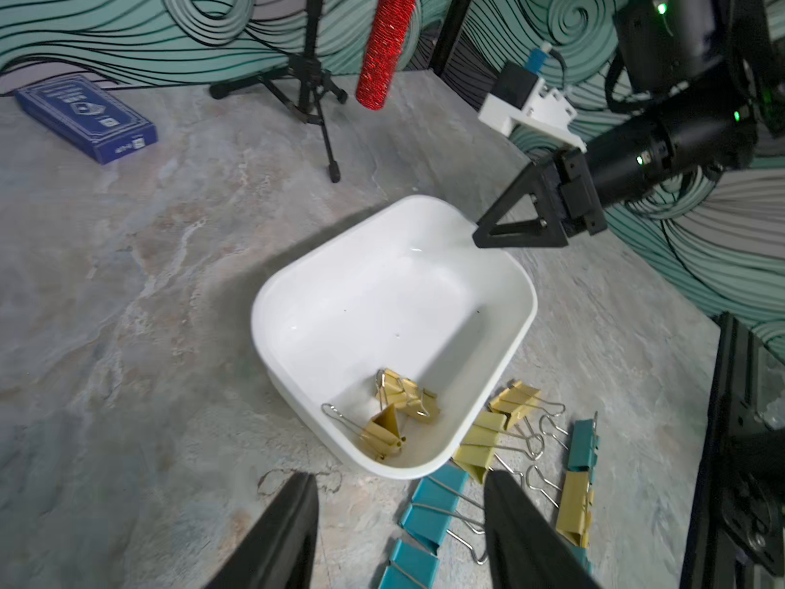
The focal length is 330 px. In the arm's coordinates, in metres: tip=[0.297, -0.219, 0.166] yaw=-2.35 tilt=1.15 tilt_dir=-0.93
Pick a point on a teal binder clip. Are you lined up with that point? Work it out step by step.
Teal binder clip: pixel (411, 569)
Spot straight below the gripper: (324, 535)
Offset right in the image ≈ 0.055 m
Offset up in the image ≈ -0.017 m
Image right, in the arm's axes = (cos(yaw), sin(yaw)) = (cos(-2.35), sin(-2.35)) = (-0.703, -0.711)
Image up, in the arm's axes = (-sin(yaw), cos(yaw)) = (0.711, -0.703)
Move = offset right * image right + offset up * image up = 0.055 * (-0.703, -0.711) + (-0.017) * (0.711, -0.703) = (-0.051, -0.027) m
Target = tip + move = (0.297, -0.219) + (-0.051, -0.027) = (0.246, -0.246) m
Length of the move = sqrt((-0.051)^2 + (-0.027)^2) = 0.058 m
Lined up (within 0.02 m)? 0.058 >= 0.02, so no
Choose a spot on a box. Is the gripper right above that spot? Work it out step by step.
Box: pixel (67, 103)
Spot straight below the gripper: (324, 535)
Offset right in the image ≈ -0.284 m
Offset up in the image ≈ 0.307 m
Image right, in the arm's axes = (cos(yaw), sin(yaw)) = (cos(-2.35), sin(-2.35)) = (-0.703, -0.711)
Image up, in the arm's axes = (-sin(yaw), cos(yaw)) = (0.711, -0.703)
Move = offset right * image right + offset up * image up = -0.284 * (-0.703, -0.711) + 0.307 * (0.711, -0.703) = (0.418, -0.014) m
Target = tip + move = (0.297, -0.219) + (0.418, -0.014) = (0.715, -0.233) m
Length of the move = sqrt(0.418^2 + (-0.014)^2) = 0.418 m
Lined up (within 0.02 m)? 0.418 >= 0.02, so no
